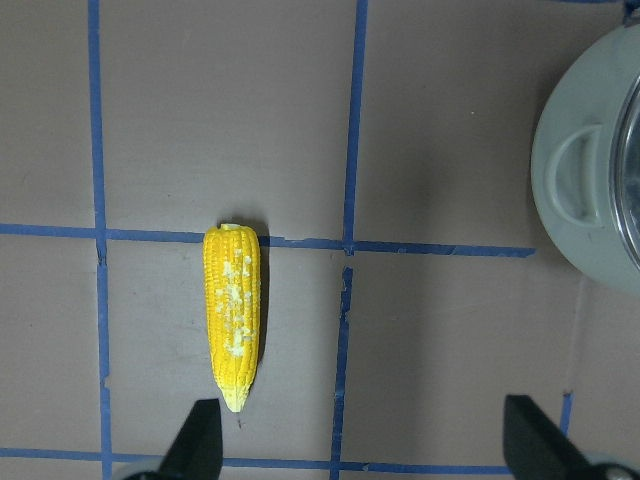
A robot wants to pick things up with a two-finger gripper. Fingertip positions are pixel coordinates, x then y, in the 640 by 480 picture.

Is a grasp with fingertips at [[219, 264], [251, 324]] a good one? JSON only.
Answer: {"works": false, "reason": "too_narrow"}

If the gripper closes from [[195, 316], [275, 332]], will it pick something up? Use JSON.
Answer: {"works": true}

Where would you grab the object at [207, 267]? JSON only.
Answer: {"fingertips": [[199, 317], [271, 317]]}

